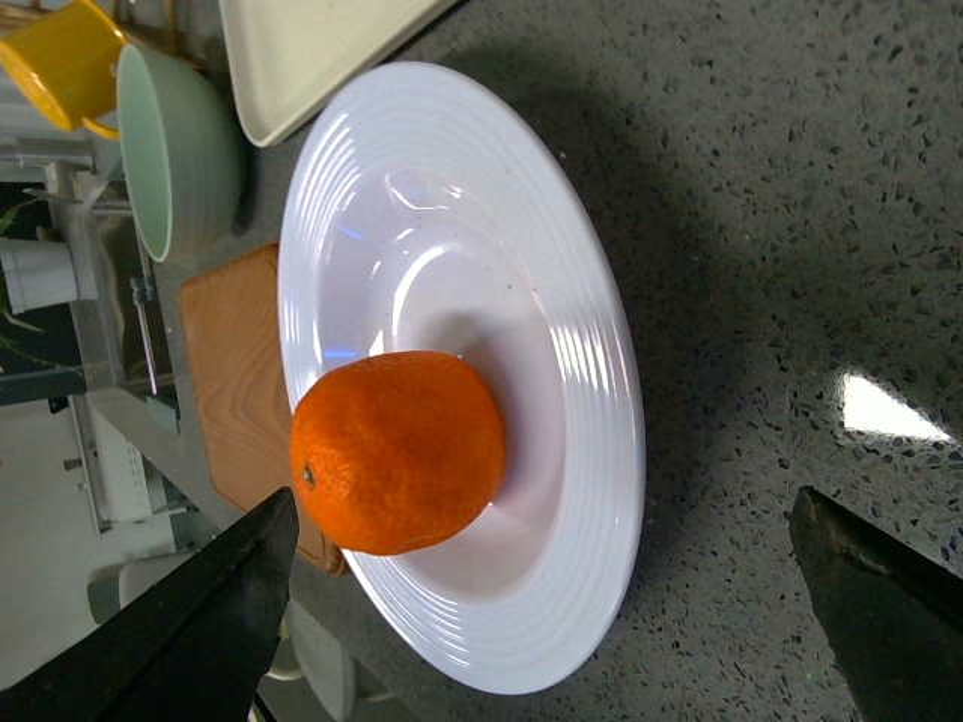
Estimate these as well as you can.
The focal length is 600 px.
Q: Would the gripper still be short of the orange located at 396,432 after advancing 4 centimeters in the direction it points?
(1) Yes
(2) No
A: 1
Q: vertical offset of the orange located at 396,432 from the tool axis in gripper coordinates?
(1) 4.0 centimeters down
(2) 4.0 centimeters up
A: 1
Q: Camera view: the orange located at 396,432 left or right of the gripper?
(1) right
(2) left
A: 2
